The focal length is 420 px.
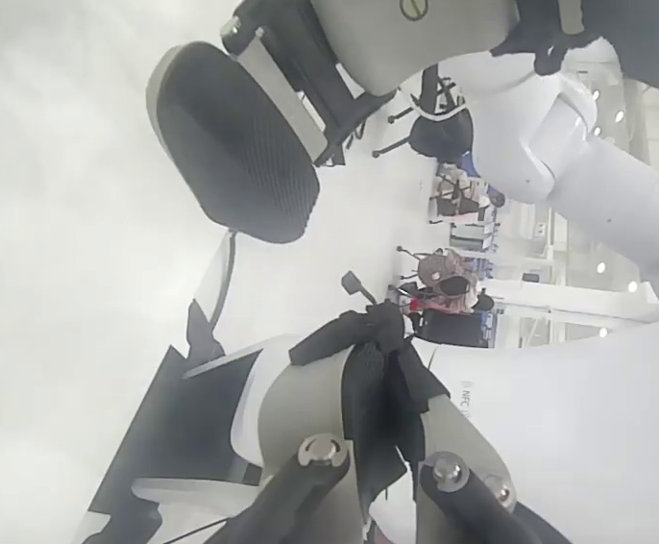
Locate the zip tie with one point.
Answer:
[366, 302]

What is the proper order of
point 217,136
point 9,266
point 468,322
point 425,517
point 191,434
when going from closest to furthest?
point 425,517 → point 217,136 → point 9,266 → point 191,434 → point 468,322

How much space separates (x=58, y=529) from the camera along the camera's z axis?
0.293 metres

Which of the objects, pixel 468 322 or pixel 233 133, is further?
pixel 468 322

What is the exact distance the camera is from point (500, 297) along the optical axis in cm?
446.5

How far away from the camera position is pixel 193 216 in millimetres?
424

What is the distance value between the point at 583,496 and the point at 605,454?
0.130 ft

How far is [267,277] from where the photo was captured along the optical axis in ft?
6.673

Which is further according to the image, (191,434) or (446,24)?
(191,434)

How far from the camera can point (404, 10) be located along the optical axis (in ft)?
0.477

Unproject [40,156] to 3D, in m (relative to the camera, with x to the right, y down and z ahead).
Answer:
(-0.160, -0.059, 0.294)

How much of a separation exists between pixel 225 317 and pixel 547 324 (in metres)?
3.770

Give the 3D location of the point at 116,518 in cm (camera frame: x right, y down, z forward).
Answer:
(-37.3, 44.4, 75.5)

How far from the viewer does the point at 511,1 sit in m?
0.133

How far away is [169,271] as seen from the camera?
1.290 feet

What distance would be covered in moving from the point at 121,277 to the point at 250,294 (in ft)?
5.167

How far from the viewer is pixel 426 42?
15.0 centimetres

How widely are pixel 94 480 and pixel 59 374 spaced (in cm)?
8.8
